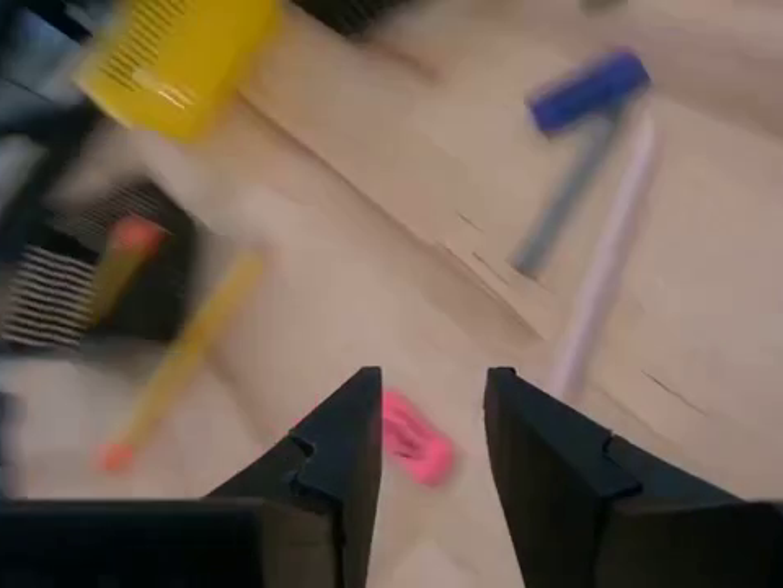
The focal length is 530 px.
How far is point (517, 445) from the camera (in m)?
0.086
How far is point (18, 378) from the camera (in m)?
0.448
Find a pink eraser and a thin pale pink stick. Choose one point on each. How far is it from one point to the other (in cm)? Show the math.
Pink eraser: at (416, 443), depth ~ 22.7 cm
Thin pale pink stick: at (597, 291), depth ~ 21.3 cm
Offset across the image ~ 9.7 cm
Depth offset = 22.7 - 21.3 = 1.4 cm
Distance = sqrt(offset across the image**2 + depth offset**2) = sqrt(9.7**2 + 1.4**2) = 9.8 cm
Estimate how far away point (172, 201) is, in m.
0.343
